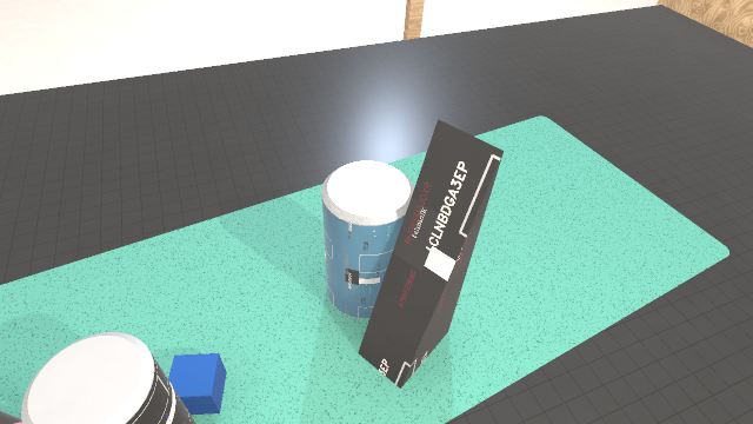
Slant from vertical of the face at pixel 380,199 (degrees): 90
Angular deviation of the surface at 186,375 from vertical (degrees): 90
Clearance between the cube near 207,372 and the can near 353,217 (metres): 0.10
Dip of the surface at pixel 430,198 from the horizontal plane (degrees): 71
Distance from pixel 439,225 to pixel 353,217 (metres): 0.06
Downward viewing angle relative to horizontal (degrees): 45
